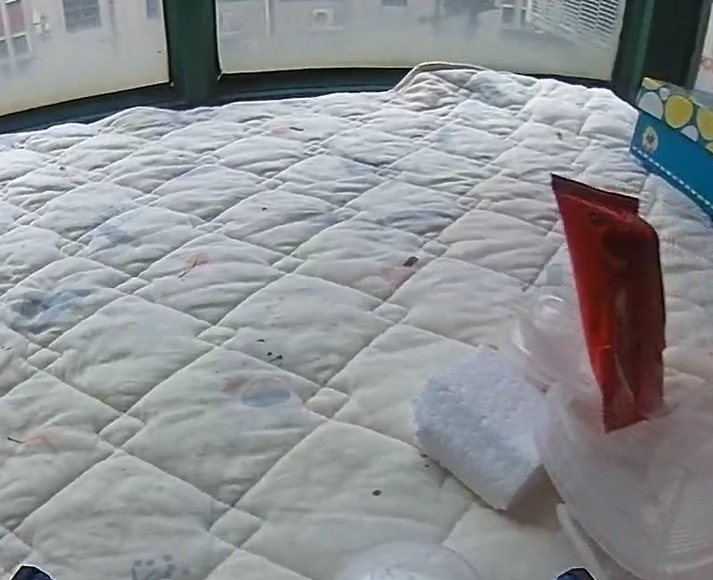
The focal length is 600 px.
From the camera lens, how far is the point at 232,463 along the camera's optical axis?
245 mm

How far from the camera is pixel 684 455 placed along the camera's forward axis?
10.13 inches

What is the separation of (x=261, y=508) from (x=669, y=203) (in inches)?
17.91

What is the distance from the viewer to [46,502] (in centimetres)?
22.1

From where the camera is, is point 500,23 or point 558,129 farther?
point 500,23

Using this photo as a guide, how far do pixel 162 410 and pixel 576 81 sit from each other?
0.76 metres

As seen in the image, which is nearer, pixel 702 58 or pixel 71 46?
pixel 71 46

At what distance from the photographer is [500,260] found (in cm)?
39.1

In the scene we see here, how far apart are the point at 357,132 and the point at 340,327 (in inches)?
11.64

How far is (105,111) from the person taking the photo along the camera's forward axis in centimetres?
62.4

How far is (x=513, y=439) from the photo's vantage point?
0.23 meters

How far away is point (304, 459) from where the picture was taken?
249mm

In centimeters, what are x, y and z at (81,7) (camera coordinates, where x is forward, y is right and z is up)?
(58.4, -29.6, 33.6)

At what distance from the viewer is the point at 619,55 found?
2.575 ft

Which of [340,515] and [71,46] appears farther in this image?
[71,46]

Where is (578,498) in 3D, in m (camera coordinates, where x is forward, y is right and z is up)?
(0.190, 0.078, -0.068)

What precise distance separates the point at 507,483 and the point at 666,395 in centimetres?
13.0
